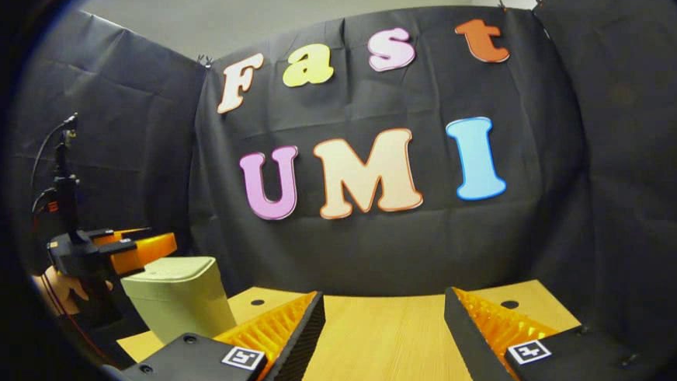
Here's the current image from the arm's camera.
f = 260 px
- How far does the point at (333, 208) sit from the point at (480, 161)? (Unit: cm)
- About 50.9cm.
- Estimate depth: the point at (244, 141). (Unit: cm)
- Somewhere near 107.7cm.
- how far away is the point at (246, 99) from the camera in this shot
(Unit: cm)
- It's 111.7cm away.
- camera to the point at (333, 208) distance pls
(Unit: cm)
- Its depth is about 87.1cm.
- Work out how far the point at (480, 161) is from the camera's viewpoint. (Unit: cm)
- Estimated at 67.5cm.
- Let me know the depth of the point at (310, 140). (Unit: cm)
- That's 93.5cm.
